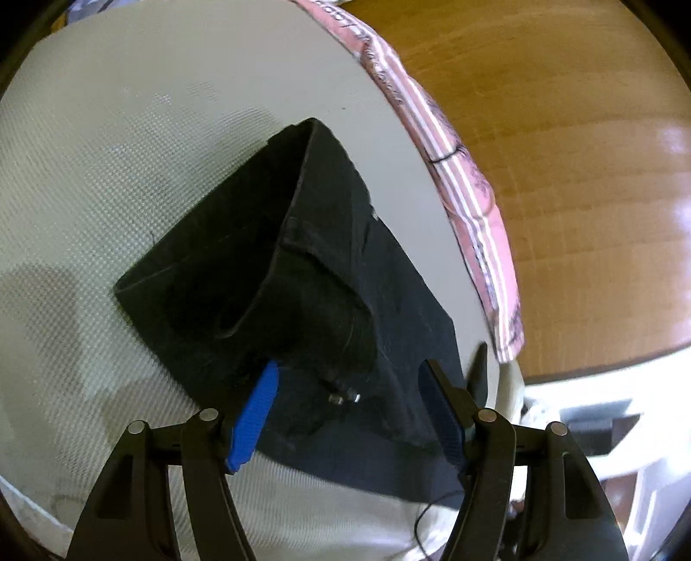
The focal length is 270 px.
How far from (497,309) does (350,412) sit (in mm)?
549

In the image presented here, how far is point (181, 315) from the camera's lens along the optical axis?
12.1cm

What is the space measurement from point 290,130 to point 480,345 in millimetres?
624

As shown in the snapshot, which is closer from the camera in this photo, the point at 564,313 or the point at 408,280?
the point at 408,280

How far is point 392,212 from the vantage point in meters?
0.325

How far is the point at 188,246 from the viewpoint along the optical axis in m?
0.132

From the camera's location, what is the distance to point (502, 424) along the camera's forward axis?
6.4 cm

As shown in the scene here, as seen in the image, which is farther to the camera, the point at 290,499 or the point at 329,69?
the point at 329,69

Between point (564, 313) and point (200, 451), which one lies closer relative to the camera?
point (200, 451)

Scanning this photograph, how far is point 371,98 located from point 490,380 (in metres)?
0.780

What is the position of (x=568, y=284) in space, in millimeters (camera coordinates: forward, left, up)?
(618, -694, 21)

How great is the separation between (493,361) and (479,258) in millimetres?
397

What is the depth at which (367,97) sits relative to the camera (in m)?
0.330

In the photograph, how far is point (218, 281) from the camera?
140 millimetres

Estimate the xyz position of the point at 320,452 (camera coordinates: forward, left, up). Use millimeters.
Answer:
(184, 21, -129)

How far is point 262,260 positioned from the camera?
0.161 m

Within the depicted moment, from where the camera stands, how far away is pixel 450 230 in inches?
19.54
